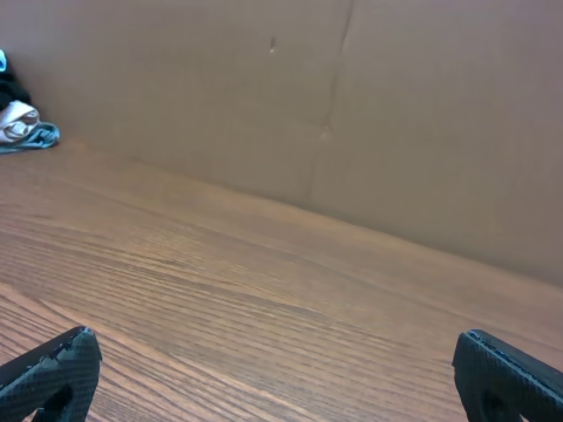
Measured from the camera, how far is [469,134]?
1.798 feet

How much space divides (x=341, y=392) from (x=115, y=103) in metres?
0.600

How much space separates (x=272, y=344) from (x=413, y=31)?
17.38 inches

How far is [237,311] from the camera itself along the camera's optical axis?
38.9 centimetres

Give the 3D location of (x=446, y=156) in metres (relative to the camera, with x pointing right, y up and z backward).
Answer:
(0.245, 0.081, -0.569)

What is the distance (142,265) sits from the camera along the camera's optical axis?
1.392 ft

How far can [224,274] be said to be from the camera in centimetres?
44.0

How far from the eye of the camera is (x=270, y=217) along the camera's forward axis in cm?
60.3

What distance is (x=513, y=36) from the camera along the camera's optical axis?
19.25 inches

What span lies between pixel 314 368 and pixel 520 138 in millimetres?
435

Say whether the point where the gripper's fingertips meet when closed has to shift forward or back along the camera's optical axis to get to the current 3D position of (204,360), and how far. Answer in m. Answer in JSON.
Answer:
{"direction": "forward", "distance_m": 0.229}

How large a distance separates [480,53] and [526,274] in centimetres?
34.5

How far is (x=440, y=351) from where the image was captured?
396 millimetres

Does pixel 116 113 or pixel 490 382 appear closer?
pixel 490 382

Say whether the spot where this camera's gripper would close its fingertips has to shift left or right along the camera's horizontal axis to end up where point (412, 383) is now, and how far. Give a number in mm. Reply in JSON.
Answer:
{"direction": "right", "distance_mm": 120}

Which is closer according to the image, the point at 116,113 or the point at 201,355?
the point at 201,355

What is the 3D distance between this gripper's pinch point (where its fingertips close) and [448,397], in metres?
0.318

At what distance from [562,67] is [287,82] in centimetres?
36.3

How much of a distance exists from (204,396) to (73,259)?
222 mm

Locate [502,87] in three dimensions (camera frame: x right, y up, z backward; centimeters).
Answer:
(29.9, 16.7, -51.4)

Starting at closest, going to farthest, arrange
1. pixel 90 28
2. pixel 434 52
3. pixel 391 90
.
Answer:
1. pixel 434 52
2. pixel 391 90
3. pixel 90 28

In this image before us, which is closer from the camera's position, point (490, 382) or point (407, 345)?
point (490, 382)

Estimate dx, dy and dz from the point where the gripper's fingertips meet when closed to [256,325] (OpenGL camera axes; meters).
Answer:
(-0.023, -0.078, -0.280)

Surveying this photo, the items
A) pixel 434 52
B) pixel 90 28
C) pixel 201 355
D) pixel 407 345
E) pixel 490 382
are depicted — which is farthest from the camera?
pixel 90 28

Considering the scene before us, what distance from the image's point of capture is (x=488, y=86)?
518 millimetres

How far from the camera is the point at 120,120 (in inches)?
26.81

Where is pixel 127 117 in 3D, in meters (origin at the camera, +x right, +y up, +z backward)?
(-0.276, 0.167, -0.675)
